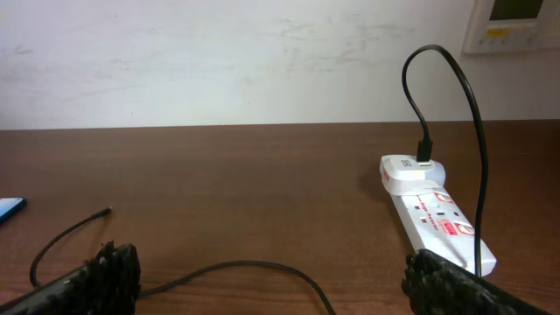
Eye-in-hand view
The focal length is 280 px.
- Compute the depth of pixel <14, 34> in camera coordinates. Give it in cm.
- Around 55.7 centimetres.
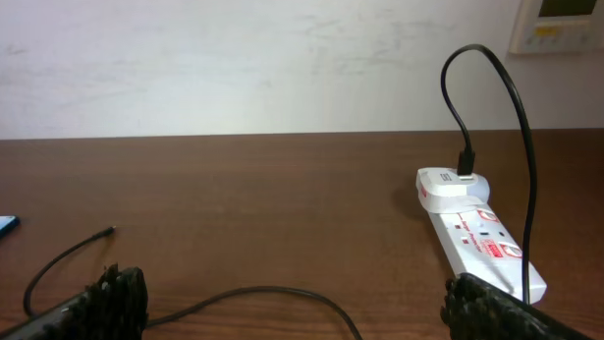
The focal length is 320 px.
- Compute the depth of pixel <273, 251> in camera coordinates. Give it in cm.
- Around 34.8 centimetres.
